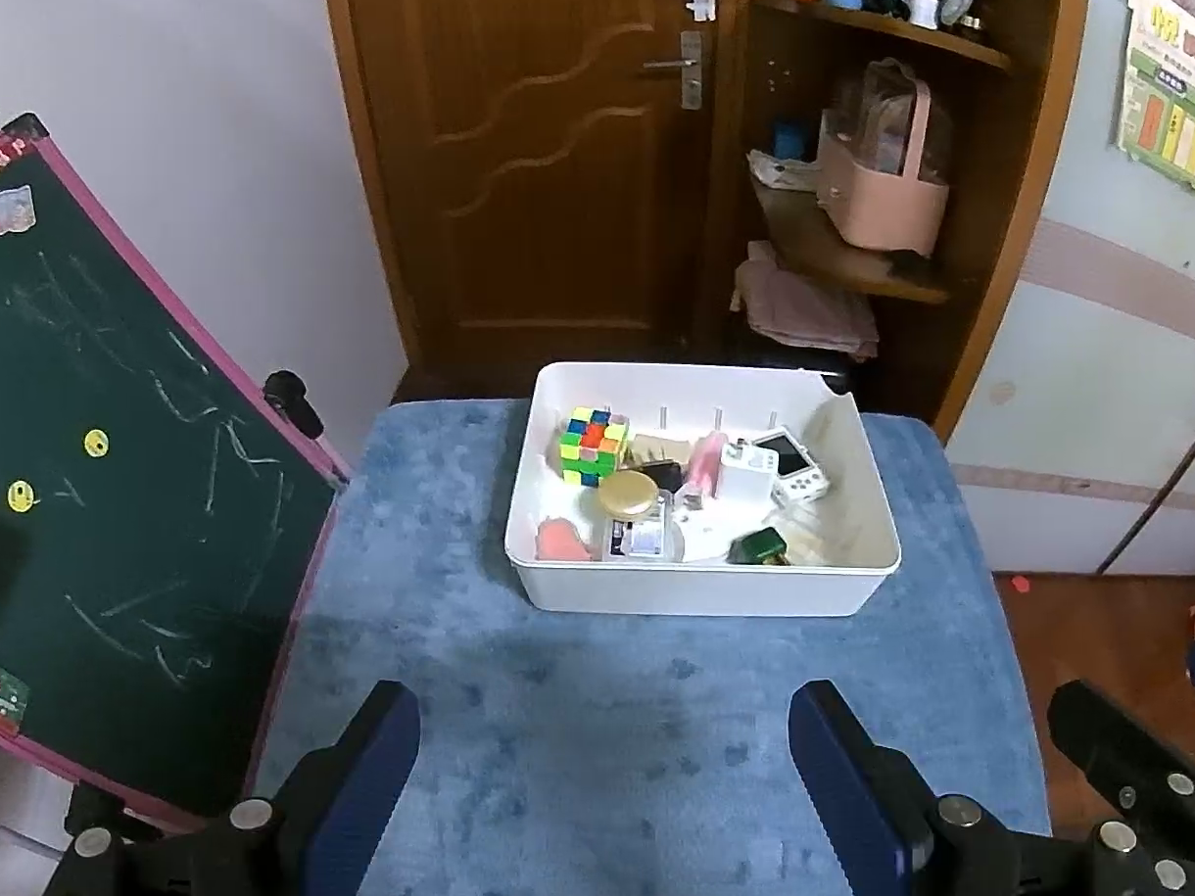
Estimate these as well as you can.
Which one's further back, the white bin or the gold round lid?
The white bin.

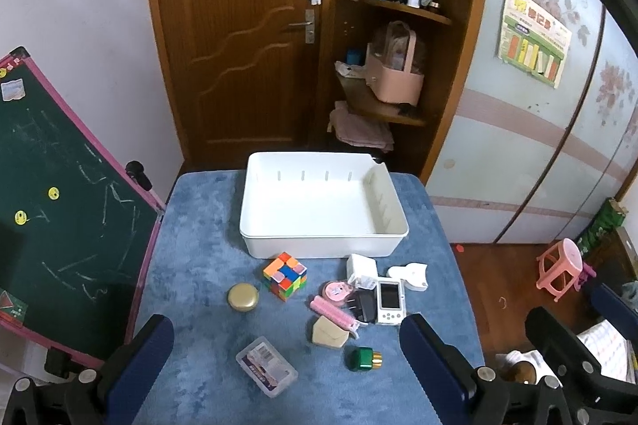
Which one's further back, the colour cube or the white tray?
The white tray.

